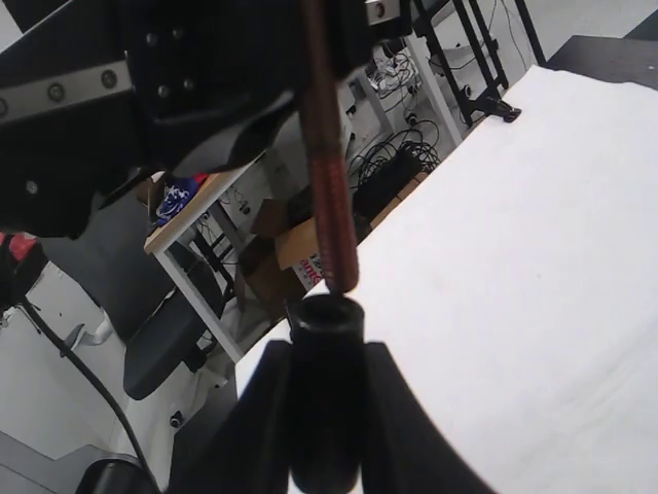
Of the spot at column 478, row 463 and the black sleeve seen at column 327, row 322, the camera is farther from the spot at column 478, row 463.
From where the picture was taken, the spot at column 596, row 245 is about 41.4 centimeters away.
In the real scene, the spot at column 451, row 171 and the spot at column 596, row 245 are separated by 25.5 centimeters, point to point.
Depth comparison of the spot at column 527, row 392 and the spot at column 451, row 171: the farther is the spot at column 451, row 171.
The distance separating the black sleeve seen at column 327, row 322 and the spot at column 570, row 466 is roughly 28.4 centimeters.
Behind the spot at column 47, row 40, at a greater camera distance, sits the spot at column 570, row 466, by 16.4 centimeters.
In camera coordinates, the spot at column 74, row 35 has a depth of 14.3 centimeters.
